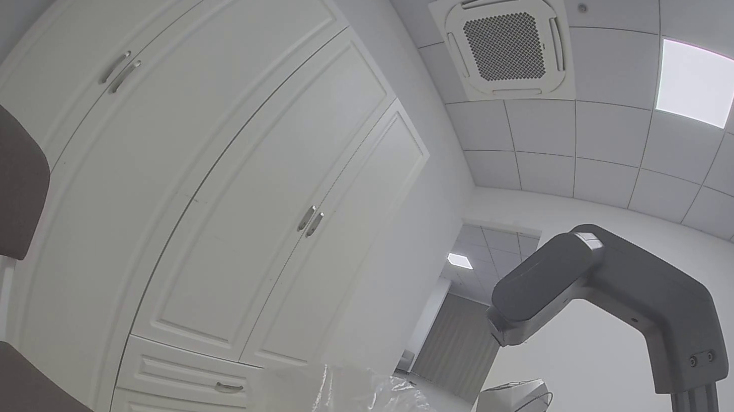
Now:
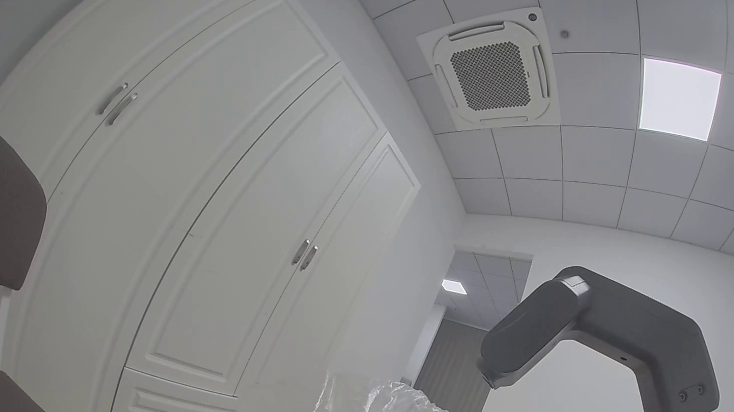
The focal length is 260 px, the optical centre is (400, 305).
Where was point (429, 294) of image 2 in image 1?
[435, 267]
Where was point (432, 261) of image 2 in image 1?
[439, 233]
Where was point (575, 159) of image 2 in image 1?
[588, 135]
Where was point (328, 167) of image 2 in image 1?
[335, 133]
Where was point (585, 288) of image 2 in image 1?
[598, 245]
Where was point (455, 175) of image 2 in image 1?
[465, 147]
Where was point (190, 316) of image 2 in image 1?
[196, 282]
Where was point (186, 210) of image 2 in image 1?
[191, 176]
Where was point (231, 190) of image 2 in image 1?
[236, 155]
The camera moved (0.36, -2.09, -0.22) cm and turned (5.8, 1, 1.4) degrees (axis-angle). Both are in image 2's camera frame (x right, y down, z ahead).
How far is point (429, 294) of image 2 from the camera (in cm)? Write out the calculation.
In image 1: (435, 267)
Lens distortion: small
Without the rotation = (435, 267) rotated by (-5.8, -1, -1.4) degrees = (429, 293)
Shift in y = 293 - 294 = -1 px, too small to triangulate
Depth by eye ≈ 285.9 cm
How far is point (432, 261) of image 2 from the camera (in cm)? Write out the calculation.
In image 1: (439, 233)
Lens distortion: small
Without the rotation = (439, 233) rotated by (-5.8, -1, -1.4) degrees = (432, 260)
Shift in y = 260 - 261 = -1 px, too small to triangulate
Depth by eye ≈ 276.0 cm
